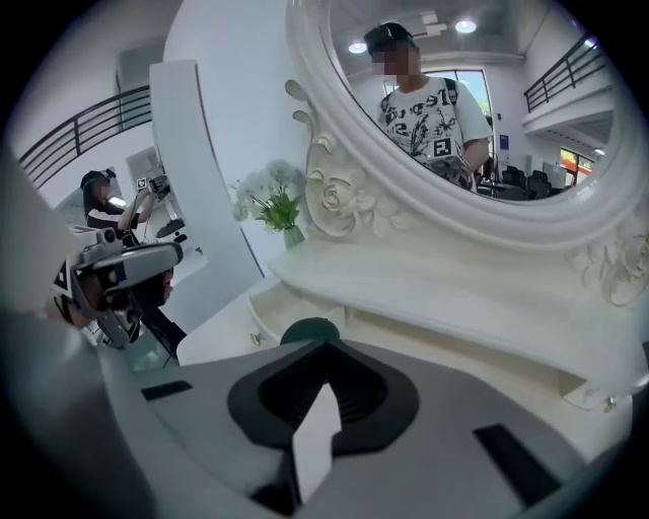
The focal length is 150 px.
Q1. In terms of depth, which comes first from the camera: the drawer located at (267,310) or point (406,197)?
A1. Point (406,197) is the nearer one.

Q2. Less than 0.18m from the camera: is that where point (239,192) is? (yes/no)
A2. No.

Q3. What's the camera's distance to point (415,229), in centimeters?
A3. Maybe 20.6cm.

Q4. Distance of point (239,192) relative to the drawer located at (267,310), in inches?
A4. Looks like 9.3in.

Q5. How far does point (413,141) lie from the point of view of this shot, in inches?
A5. Maybe 6.2in.

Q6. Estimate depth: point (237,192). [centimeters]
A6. Approximately 25.5cm.

